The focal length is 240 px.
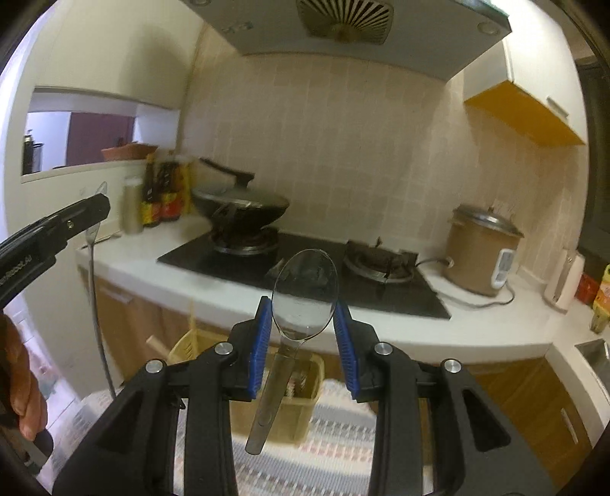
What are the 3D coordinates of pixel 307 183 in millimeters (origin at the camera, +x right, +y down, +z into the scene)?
(13, -257, 907)

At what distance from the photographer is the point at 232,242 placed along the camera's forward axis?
2.173 ft

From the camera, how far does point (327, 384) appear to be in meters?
0.392

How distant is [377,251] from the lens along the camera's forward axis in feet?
2.207

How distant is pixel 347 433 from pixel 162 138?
127.8cm

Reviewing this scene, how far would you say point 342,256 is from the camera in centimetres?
72.5

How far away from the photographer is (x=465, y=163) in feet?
2.507

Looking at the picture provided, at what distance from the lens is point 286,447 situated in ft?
0.842

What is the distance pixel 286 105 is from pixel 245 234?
558mm

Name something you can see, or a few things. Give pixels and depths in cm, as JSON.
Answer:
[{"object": "black gas hob", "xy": [406, 296], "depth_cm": 52.6}, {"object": "pale stick", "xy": [157, 345], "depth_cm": 21.6}]

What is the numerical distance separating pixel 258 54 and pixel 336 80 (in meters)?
0.374

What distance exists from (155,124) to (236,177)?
0.721 metres

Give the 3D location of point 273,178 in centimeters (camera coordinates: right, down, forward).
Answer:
(-12.3, -28.3, 92.1)

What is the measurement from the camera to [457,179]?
793 mm

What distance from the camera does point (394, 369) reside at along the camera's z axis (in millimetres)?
67

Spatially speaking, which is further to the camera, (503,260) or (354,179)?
(354,179)

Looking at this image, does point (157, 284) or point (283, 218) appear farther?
point (283, 218)

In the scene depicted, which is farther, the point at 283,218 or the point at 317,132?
the point at 283,218
